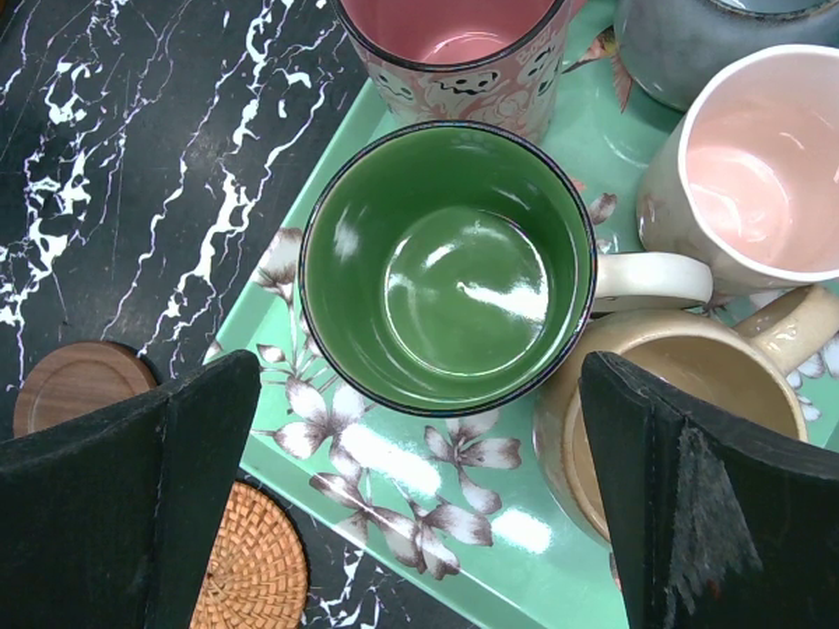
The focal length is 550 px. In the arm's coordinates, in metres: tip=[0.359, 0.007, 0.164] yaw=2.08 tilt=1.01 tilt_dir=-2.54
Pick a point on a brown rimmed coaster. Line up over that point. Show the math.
Brown rimmed coaster: pixel (79, 378)
Where the gripper would land: (459, 364)
Error right in the picture ≈ -0.221 m
Error up in the picture ≈ -0.008 m
Picture right, in the arm's axes = (cos(yaw), sin(yaw)) = (cos(2.08), sin(2.08)) = (-0.487, 0.873)
Picture up, in the arm's axes = (-sin(yaw), cos(yaw)) = (-0.873, -0.487)
Move = error right × picture right + error up × picture up = -0.221 × (-0.487, 0.873) + (-0.008) × (-0.873, -0.487) = (0.115, -0.189) m
Target = tip + move = (0.359, 0.007) + (0.115, -0.189) = (0.474, -0.182) m
Distance to move = √(0.115² + (-0.189)²) = 0.221 m
Already lined up (within 0.02 m)? 0.221 ≥ 0.02, so no
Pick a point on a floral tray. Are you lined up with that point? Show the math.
Floral tray: pixel (445, 499)
Where the gripper would land: (459, 364)
Error right in the picture ≈ -0.009 m
Error up in the picture ≈ -0.069 m
Picture right, in the arm's axes = (cos(yaw), sin(yaw)) = (cos(2.08), sin(2.08)) = (-0.487, 0.873)
Picture up, in the arm's axes = (-sin(yaw), cos(yaw)) = (-0.873, -0.487)
Move = error right × picture right + error up × picture up = -0.009 × (-0.487, 0.873) + (-0.069) × (-0.873, -0.487) = (0.065, 0.026) m
Target = tip + move = (0.359, 0.007) + (0.065, 0.026) = (0.424, 0.033) m
Distance to move = √(0.065² + 0.026²) = 0.070 m
Lined up (within 0.02 m)? 0.070 ≥ 0.02, so no
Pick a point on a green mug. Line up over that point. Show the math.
Green mug: pixel (455, 276)
Where the gripper would land: (459, 364)
Error right in the picture ≈ -0.002 m
Error up in the picture ≈ 0.046 m
Picture right, in the arm's axes = (cos(yaw), sin(yaw)) = (cos(2.08), sin(2.08)) = (-0.487, 0.873)
Picture up, in the arm's axes = (-sin(yaw), cos(yaw)) = (-0.873, -0.487)
Move = error right × picture right + error up × picture up = -0.002 × (-0.487, 0.873) + 0.046 × (-0.873, -0.487) = (-0.039, -0.024) m
Target = tip + move = (0.359, 0.007) + (-0.039, -0.024) = (0.320, -0.017) m
Distance to move = √((-0.039)² + (-0.024)²) = 0.046 m
Already lined up (within 0.02 m)? 0.046 ≥ 0.02, so no
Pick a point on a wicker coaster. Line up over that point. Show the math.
Wicker coaster: pixel (256, 579)
Where the gripper would land: (459, 364)
Error right in the picture ≈ -0.111 m
Error up in the picture ≈ -0.114 m
Picture right, in the arm's axes = (cos(yaw), sin(yaw)) = (cos(2.08), sin(2.08)) = (-0.487, 0.873)
Picture up, in the arm's axes = (-sin(yaw), cos(yaw)) = (-0.873, -0.487)
Move = error right × picture right + error up × picture up = -0.111 × (-0.487, 0.873) + (-0.114) × (-0.873, -0.487) = (0.154, -0.041) m
Target = tip + move = (0.359, 0.007) + (0.154, -0.041) = (0.513, -0.034) m
Distance to move = √(0.154² + (-0.041)²) = 0.159 m
Already lined up (within 0.02 m)? 0.159 ≥ 0.02, so no
